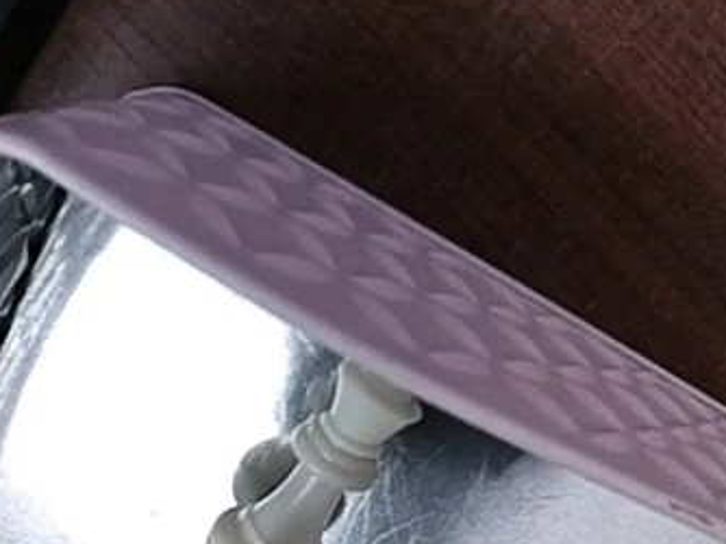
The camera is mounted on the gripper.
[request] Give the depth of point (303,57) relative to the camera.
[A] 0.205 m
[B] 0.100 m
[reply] B
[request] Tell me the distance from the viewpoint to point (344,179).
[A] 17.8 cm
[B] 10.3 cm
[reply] B
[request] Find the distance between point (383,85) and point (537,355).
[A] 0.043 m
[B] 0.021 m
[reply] A
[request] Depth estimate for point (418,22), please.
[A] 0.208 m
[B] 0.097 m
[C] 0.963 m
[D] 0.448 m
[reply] B
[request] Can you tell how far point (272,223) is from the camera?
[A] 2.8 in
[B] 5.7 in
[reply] A
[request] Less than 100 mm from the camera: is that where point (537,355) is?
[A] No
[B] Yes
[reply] B
